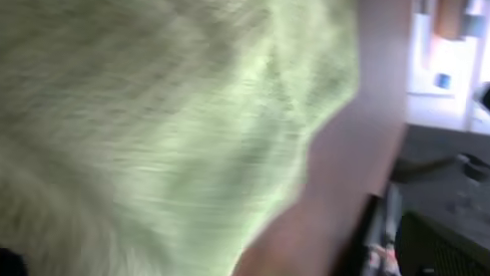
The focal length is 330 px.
In the left-right direction, how far is the cloth at [122, 77] from the fingers in centimeters? Answer: left 4.0 cm
Work out how far the cloth at [122, 77] is from the camera's viewpoint. Measure in centimeters. Answer: 10.8 cm
On the wrist camera, does the arm need to shift up or down to be pointed dead at the cloth at [122, 77]? Answer: up
